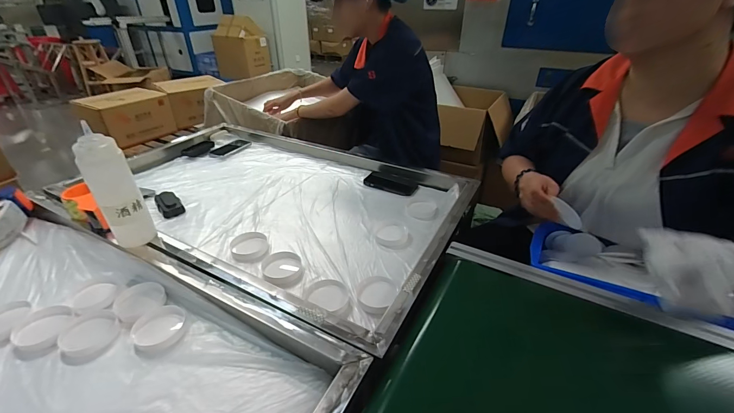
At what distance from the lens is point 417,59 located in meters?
1.075

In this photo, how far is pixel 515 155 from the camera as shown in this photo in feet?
2.858

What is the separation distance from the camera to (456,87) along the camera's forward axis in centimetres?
246.2

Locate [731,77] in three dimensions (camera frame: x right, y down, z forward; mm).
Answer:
(601, -213, 559)

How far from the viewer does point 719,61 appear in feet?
1.859

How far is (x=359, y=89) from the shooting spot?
1117mm

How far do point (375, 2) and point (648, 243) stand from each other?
0.981 meters

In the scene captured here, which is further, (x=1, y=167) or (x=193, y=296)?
(x=1, y=167)

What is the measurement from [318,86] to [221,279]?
1.085 metres

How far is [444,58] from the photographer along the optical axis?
239.7 centimetres

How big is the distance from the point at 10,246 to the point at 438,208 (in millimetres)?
979

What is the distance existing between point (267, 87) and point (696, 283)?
1.658 m

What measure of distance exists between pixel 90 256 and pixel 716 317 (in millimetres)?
1067

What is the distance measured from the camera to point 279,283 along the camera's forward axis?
656mm

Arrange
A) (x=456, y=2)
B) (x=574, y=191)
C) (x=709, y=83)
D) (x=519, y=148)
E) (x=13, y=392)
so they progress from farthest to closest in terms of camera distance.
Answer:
1. (x=456, y=2)
2. (x=519, y=148)
3. (x=574, y=191)
4. (x=709, y=83)
5. (x=13, y=392)

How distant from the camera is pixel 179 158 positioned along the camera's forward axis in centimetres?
113.5

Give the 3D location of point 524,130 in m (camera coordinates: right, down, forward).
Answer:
(0.401, -0.195, 0.864)

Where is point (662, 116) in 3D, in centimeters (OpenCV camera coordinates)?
(53.4, -16.4, 61.2)

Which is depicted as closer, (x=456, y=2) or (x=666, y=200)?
(x=666, y=200)

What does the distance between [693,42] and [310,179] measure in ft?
2.810

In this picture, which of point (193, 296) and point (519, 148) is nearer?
point (193, 296)

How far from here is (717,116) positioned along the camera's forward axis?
1.830ft

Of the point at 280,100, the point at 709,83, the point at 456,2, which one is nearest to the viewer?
the point at 709,83
